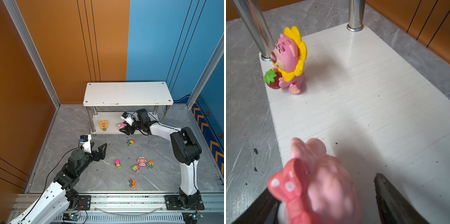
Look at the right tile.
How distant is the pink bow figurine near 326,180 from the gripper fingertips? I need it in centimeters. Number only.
3.5

